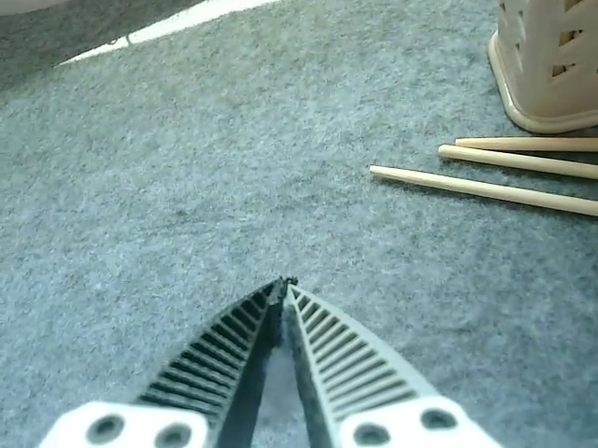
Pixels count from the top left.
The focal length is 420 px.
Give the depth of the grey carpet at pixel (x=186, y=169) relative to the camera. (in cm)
25.6 cm

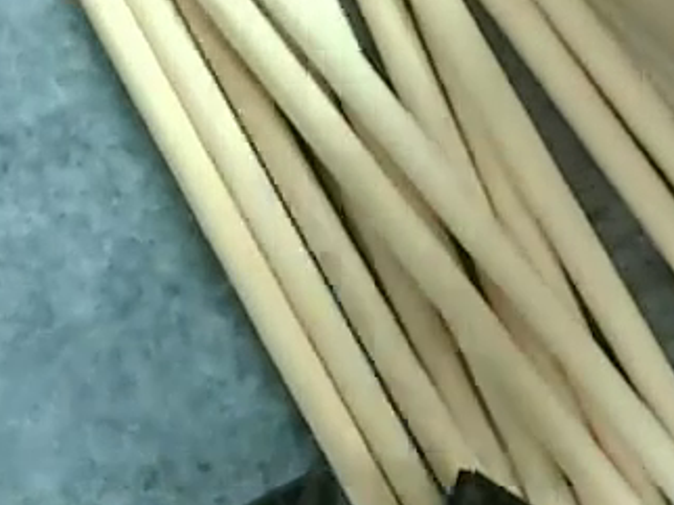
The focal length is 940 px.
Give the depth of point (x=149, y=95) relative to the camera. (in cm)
13.2 cm

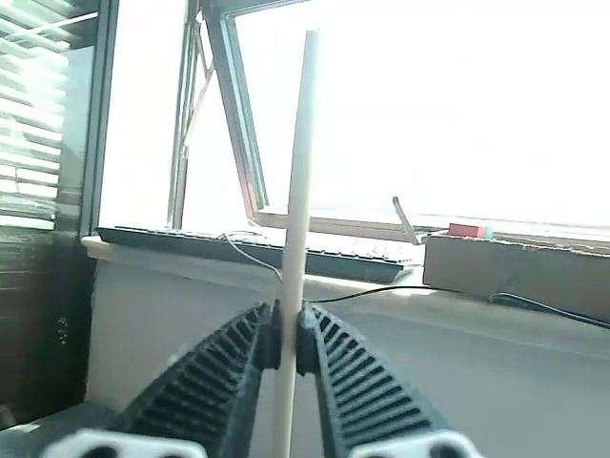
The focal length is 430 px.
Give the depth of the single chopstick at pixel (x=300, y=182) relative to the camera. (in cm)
11.5 cm

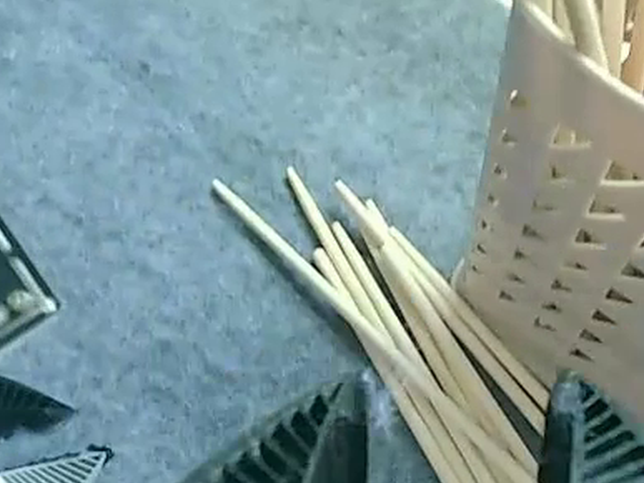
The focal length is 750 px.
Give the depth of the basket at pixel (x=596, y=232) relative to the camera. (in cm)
19.0 cm

